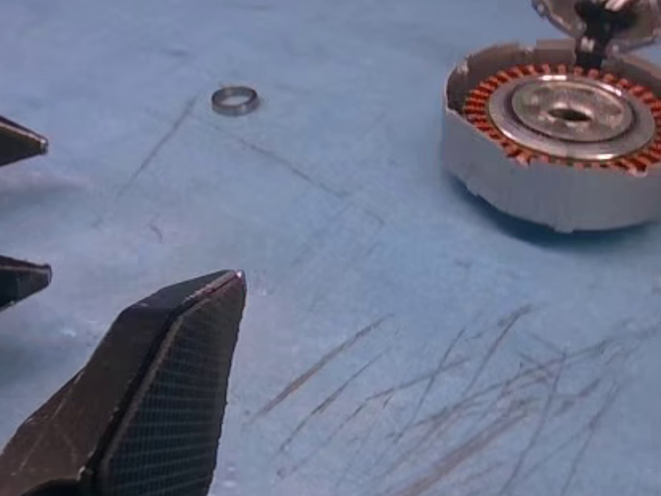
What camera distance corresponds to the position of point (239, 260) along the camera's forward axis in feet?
0.730

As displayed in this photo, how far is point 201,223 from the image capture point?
23.8 centimetres

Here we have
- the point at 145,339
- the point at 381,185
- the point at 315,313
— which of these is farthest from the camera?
the point at 381,185

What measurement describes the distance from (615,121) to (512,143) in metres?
0.041

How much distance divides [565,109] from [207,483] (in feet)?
0.628

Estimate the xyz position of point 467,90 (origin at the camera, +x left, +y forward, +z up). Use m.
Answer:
(-0.054, 0.245, 0.062)

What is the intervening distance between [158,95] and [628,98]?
0.697 feet

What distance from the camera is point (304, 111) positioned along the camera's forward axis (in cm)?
29.2

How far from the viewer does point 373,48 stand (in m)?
0.334

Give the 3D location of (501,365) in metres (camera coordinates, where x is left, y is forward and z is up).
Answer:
(-0.050, 0.184, -0.034)

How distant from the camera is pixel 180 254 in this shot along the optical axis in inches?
8.91

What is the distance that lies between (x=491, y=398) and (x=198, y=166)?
0.503 feet

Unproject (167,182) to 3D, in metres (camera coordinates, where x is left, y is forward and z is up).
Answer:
(0.064, 0.258, 0.026)

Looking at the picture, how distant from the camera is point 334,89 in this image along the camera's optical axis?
0.306 metres

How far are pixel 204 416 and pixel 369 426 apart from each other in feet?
0.306

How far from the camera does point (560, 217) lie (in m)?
0.204

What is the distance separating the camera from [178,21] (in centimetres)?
37.3

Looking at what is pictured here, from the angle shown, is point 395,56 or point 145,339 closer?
point 145,339

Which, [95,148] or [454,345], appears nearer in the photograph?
[454,345]

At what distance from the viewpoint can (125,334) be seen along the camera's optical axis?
0.079m

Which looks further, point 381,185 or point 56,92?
point 56,92

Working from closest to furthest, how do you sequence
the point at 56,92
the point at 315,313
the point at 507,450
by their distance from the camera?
the point at 507,450 → the point at 315,313 → the point at 56,92

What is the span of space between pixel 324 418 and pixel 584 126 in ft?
0.445
